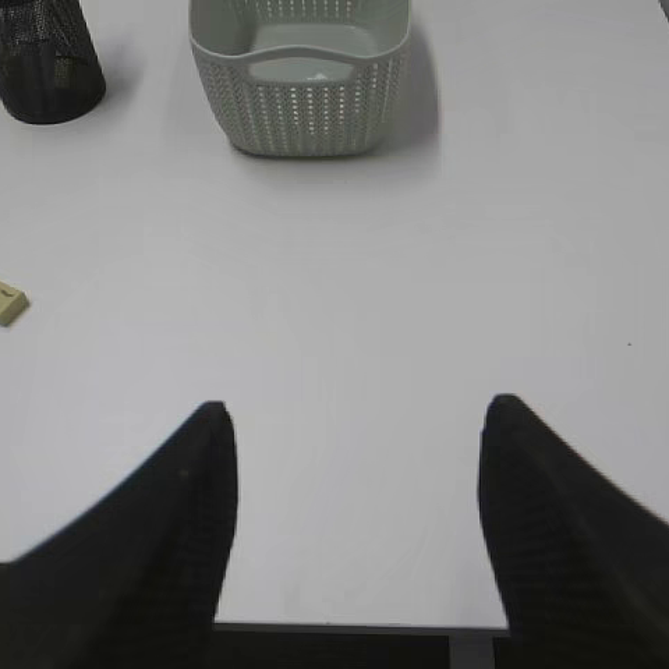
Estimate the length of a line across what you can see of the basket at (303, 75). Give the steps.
Actual size ≈ 12.8 cm
Opposite edges: (201, 78), (402, 78)
Size in the image = 402 − 201 = 201 px
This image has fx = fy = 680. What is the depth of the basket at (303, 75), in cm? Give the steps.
Depth = focal length × actual size ÷ size in the image = 680 × 12.8 ÷ 201 = 43.3 cm
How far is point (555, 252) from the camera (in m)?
0.436
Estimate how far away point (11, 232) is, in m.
0.443
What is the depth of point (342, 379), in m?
0.377
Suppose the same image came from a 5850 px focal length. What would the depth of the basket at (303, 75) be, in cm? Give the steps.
Depth = focal length × actual size ÷ size in the image = 5850 × 12.8 ÷ 201 = 372.5 cm
